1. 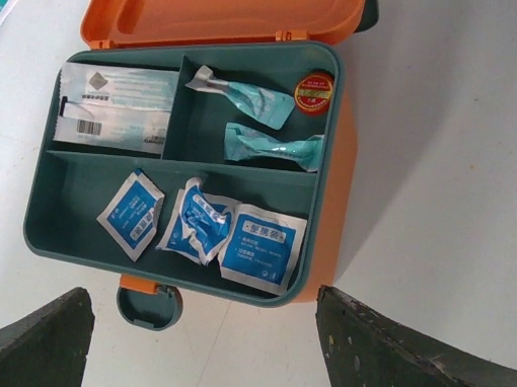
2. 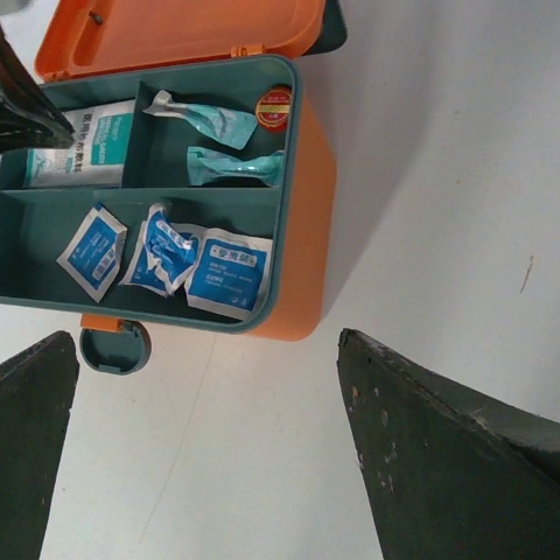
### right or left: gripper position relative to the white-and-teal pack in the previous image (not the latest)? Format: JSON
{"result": "right"}

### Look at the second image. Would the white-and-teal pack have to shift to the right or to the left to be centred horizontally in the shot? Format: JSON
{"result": "right"}

